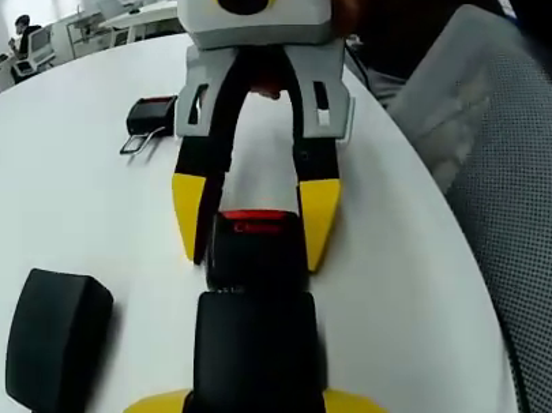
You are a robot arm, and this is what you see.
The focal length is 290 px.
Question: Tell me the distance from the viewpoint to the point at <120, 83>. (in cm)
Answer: 36.8 cm

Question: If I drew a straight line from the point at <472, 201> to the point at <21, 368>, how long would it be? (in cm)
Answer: 33.7 cm

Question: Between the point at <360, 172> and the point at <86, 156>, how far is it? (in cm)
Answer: 24.8 cm

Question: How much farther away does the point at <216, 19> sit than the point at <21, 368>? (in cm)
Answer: 4.8 cm

